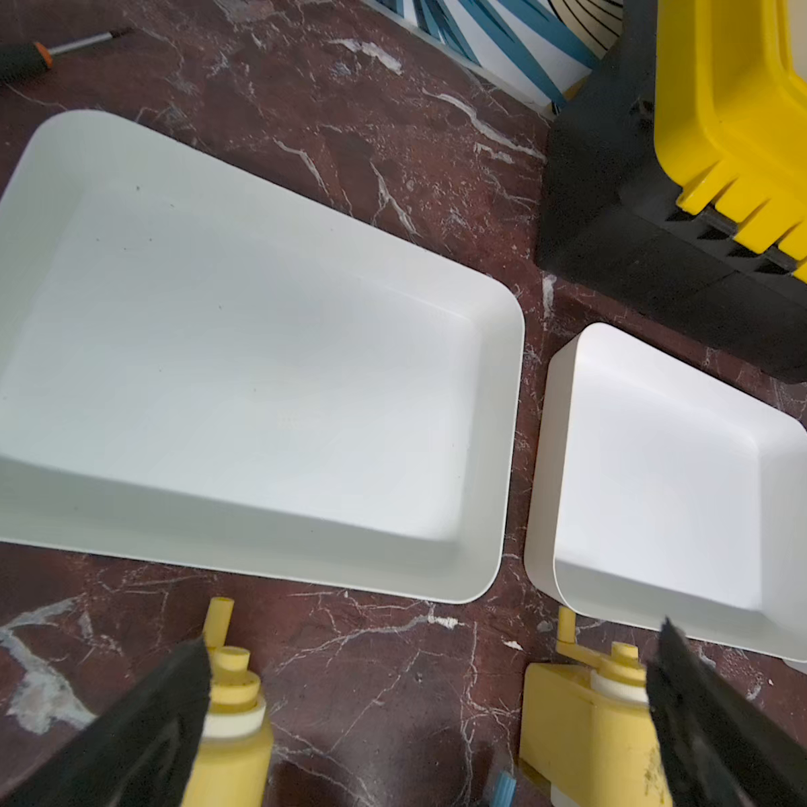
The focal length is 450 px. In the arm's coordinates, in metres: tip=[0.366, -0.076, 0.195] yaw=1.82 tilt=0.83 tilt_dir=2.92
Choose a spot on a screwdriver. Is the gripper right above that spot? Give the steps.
Screwdriver: pixel (13, 62)
Spot straight below the gripper: (299, 584)
Offset right in the image ≈ -0.156 m
Offset up in the image ≈ 0.243 m
Image right, in the arm's axes = (cos(yaw), sin(yaw)) = (cos(1.82), sin(1.82)) = (-0.247, 0.969)
Image up, in the arm's axes = (-sin(yaw), cos(yaw)) = (-0.969, -0.247)
Move = offset right × image right + offset up × image up = -0.156 × (-0.247, 0.969) + 0.243 × (-0.969, -0.247) = (-0.197, -0.211) m
Goal = tip + move = (0.366, -0.076) + (-0.197, -0.211) = (0.169, -0.287) m
Length of the move = √((-0.197)² + (-0.211)²) = 0.289 m
Lined up (within 0.02 m)? 0.289 ≥ 0.02, so no
